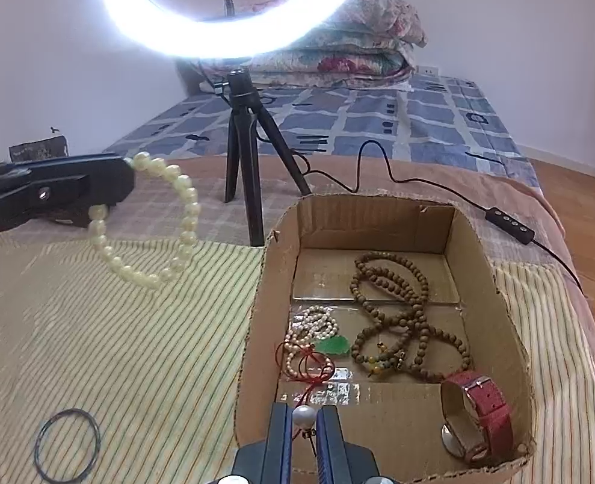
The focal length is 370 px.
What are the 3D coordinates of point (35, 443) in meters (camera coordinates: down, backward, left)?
(0.160, -0.225, 0.231)

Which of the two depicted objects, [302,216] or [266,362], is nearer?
[266,362]

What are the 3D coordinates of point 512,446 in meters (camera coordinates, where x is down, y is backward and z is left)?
(0.112, -0.164, -0.127)

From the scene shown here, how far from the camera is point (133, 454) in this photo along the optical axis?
0.729 ft

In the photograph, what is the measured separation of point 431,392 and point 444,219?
0.179 metres

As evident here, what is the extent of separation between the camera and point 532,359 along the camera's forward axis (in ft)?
0.843

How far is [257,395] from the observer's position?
215 millimetres

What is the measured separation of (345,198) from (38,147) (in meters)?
0.475

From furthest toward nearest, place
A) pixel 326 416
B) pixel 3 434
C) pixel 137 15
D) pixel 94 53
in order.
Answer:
pixel 94 53 > pixel 137 15 > pixel 3 434 > pixel 326 416

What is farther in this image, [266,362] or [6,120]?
[6,120]

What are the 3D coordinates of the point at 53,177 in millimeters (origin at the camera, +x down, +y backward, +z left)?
(-27, -111, 86)

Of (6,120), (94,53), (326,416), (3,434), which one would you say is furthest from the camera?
(94,53)

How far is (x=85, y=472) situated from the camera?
0.208 meters

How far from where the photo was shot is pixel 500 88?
134.8cm

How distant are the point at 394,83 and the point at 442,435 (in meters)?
1.099

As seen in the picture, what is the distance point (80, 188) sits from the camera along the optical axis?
11.8 cm

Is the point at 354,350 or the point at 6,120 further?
the point at 6,120

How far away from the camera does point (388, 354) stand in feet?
0.874

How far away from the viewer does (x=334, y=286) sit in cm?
34.1

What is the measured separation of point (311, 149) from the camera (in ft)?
2.229

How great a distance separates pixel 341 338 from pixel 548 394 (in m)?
0.182

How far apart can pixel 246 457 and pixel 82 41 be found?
40.31 inches

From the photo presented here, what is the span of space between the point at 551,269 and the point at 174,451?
0.411 meters
